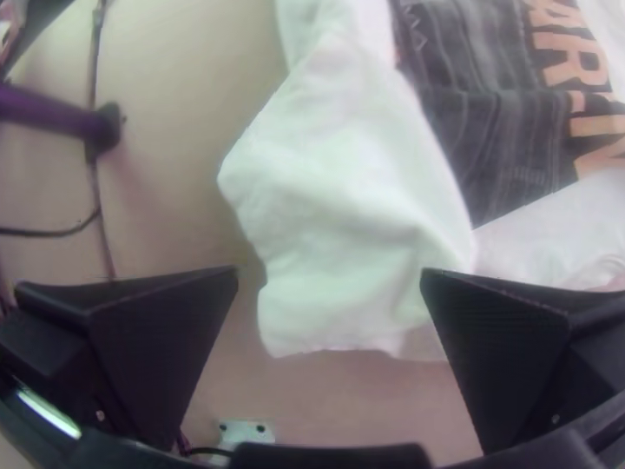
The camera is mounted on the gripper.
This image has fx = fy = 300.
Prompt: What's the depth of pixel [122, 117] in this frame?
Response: approximately 21.9cm

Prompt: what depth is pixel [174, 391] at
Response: approximately 7.0cm

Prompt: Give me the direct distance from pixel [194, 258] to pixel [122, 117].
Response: approximately 14.8cm

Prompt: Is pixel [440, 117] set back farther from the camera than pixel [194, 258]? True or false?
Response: false

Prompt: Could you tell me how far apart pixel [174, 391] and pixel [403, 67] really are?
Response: approximately 22.7cm

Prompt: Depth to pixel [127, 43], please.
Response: approximately 21.2cm

